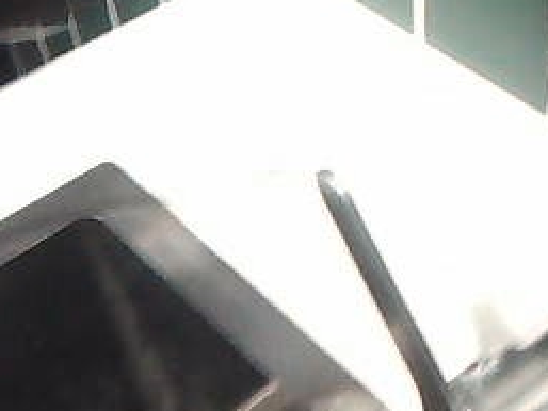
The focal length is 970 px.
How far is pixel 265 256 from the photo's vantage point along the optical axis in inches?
17.29

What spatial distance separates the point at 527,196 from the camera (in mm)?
420

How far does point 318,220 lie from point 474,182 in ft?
0.24

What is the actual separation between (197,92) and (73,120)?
0.213ft

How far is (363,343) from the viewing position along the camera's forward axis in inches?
15.77

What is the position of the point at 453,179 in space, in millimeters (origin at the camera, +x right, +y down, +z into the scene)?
(84, -12, 449)

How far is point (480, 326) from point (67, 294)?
19.7 cm

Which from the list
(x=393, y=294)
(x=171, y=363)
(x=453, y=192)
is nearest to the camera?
(x=393, y=294)

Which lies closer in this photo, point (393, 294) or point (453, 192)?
point (393, 294)

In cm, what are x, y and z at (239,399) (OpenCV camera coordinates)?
(-1.4, 8.3, 43.0)

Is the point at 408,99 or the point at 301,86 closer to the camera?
the point at 408,99

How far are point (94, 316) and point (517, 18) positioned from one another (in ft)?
0.82

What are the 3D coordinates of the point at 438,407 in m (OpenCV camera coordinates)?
(0.046, 0.057, 0.272)

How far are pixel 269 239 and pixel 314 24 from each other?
11.9cm

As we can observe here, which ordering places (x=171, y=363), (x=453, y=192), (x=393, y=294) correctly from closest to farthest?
(x=393, y=294) < (x=453, y=192) < (x=171, y=363)

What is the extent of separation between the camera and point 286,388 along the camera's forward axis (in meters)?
0.39

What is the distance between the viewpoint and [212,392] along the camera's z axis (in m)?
0.46

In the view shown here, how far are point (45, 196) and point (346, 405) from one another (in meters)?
0.18

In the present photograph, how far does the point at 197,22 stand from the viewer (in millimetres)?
572

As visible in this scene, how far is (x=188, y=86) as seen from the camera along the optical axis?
0.53m

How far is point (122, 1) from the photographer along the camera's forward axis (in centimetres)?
71.0

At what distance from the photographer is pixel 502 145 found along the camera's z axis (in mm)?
421
